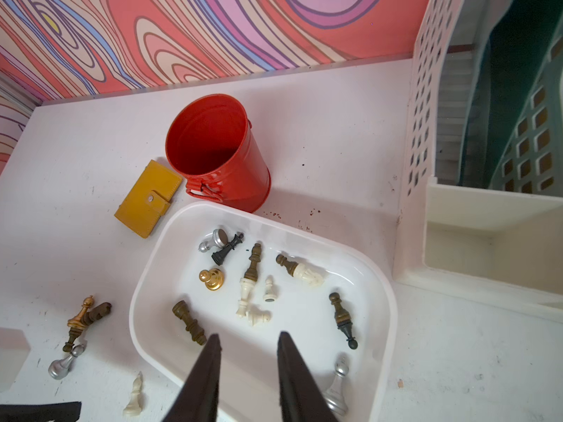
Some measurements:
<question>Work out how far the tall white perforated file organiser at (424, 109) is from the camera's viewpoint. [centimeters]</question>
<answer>26 centimeters</answer>
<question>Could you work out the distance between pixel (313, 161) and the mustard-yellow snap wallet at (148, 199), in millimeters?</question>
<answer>256 millimeters</answer>
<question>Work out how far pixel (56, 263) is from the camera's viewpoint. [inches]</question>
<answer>14 inches</answer>
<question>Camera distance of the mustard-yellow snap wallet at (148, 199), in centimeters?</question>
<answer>35 centimeters</answer>
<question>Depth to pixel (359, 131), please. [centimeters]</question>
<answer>34 centimeters</answer>
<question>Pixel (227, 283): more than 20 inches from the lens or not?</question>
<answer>no</answer>
